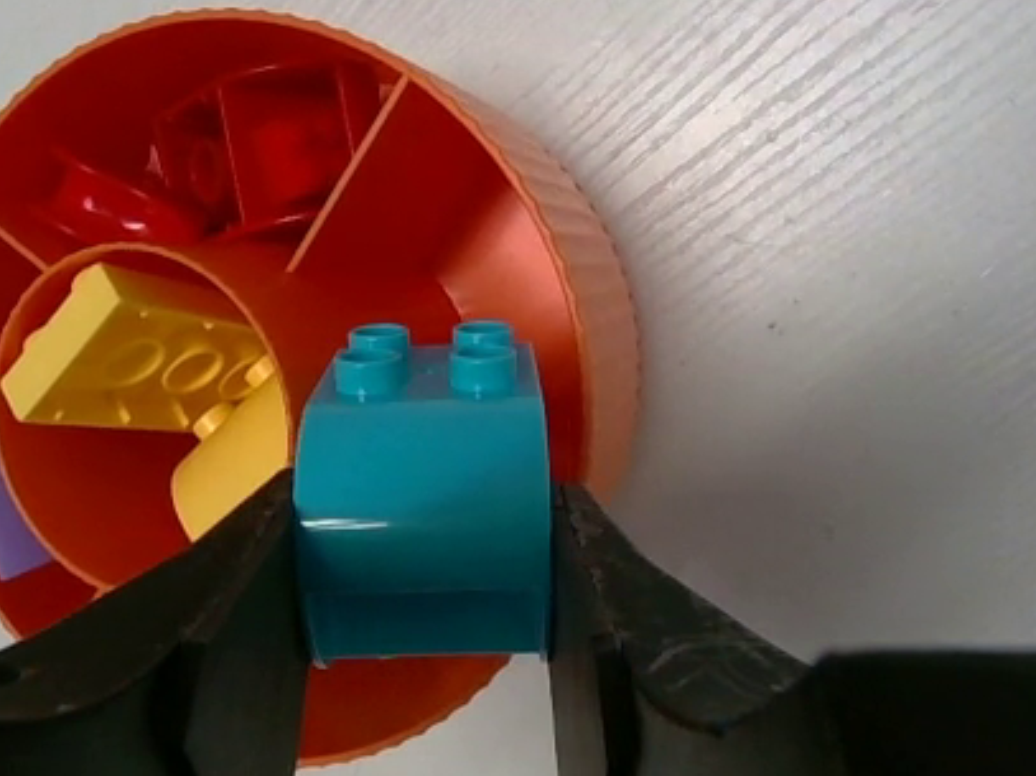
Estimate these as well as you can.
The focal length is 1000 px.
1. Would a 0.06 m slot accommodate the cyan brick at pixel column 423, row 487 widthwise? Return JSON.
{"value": true}
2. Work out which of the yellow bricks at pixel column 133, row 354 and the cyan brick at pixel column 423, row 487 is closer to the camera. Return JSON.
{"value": "cyan brick"}
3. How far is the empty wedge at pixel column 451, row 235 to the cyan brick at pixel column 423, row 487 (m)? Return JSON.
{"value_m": 0.102}
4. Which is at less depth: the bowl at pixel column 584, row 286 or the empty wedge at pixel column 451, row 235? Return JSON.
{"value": "bowl"}
